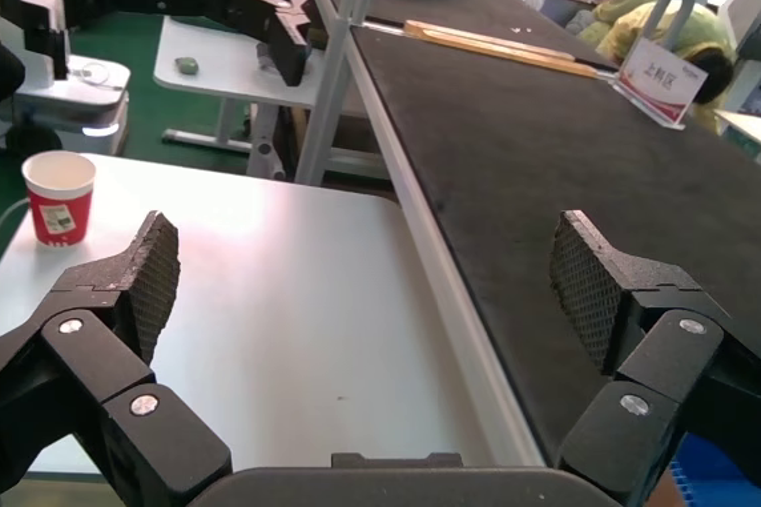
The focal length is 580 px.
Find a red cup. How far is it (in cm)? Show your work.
Position in the image: (60, 173)
Opposite edges: (59, 151), (59, 246)
Span in the image = 246 - 151 = 95 px
Actual span ~ 11.3 cm
Depth = focal length * actual span / span in the image = 580 * 11.3 / 95 = 69.0 cm
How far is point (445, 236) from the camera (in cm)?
52.4
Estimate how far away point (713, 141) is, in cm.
86.1
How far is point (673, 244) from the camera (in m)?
0.580
